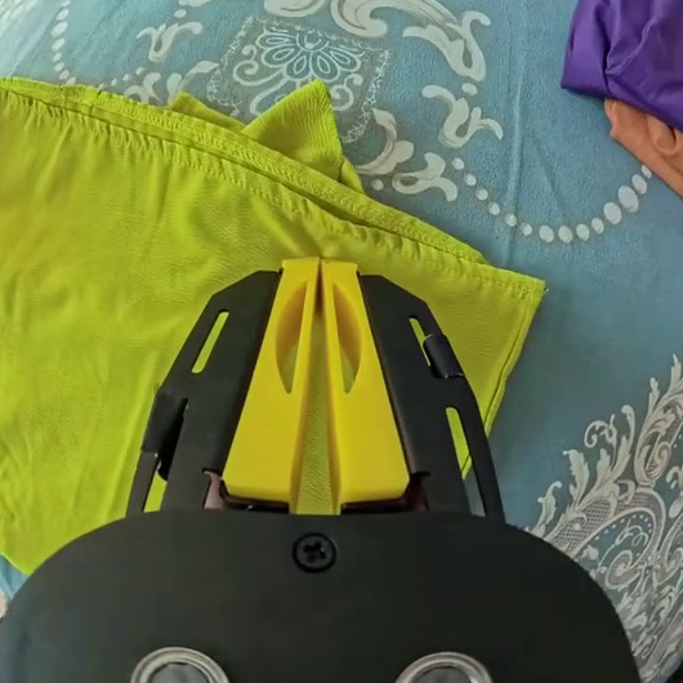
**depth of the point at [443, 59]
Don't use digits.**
Twenty-three centimetres.

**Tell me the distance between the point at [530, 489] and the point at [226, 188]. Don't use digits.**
Thirty-one centimetres.

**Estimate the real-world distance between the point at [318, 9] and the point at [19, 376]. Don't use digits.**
Forty-one centimetres.

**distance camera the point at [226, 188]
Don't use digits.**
Twenty-two centimetres.

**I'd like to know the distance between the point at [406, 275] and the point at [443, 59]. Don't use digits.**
Nineteen centimetres.

